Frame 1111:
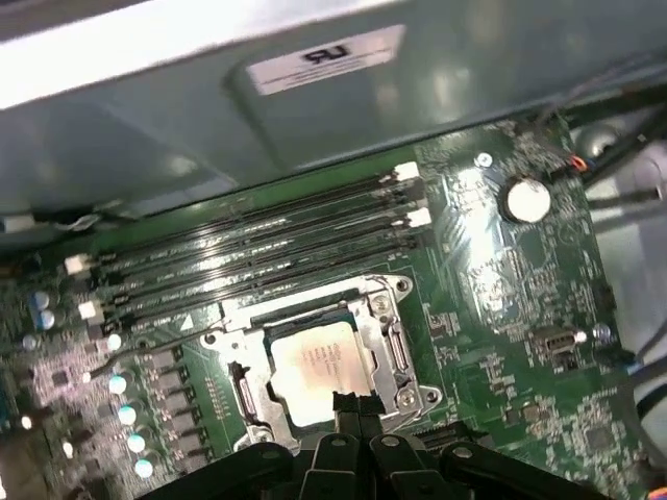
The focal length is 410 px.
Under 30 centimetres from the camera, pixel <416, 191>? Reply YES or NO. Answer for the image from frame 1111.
YES
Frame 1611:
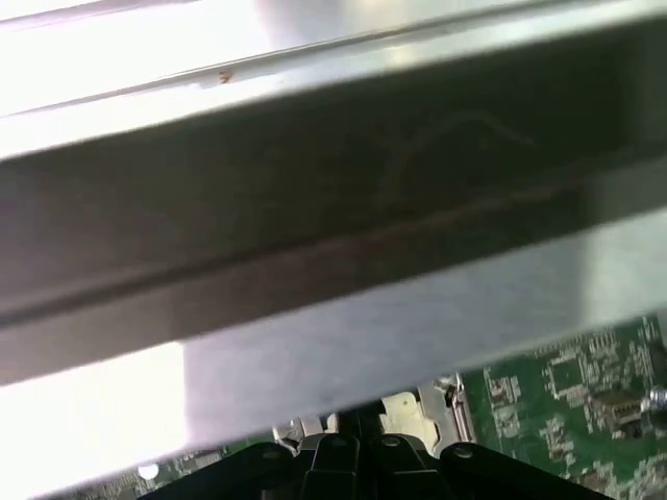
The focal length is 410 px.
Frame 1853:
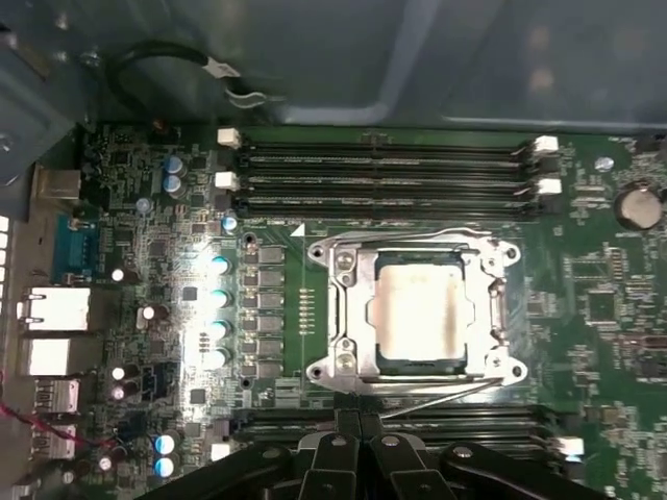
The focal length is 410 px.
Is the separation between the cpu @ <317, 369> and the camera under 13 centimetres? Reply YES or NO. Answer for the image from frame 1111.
NO
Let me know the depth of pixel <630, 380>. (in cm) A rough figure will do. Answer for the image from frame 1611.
Along the camera's viewing axis, pixel <630, 380> is 19 centimetres out.
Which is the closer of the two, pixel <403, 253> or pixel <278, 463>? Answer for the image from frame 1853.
Of pixel <403, 253> and pixel <278, 463>, the lower depth value goes to pixel <278, 463>.
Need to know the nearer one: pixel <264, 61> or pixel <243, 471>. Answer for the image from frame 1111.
Of the two, pixel <264, 61> and pixel <243, 471>, the one nearest the camera is pixel <264, 61>.
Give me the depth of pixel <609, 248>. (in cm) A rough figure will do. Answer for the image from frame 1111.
Measured from the camera, pixel <609, 248> is 21 centimetres away.
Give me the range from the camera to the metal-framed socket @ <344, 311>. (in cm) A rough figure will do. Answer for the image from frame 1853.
The estimated depth of the metal-framed socket @ <344, 311> from the camera is 19 centimetres.
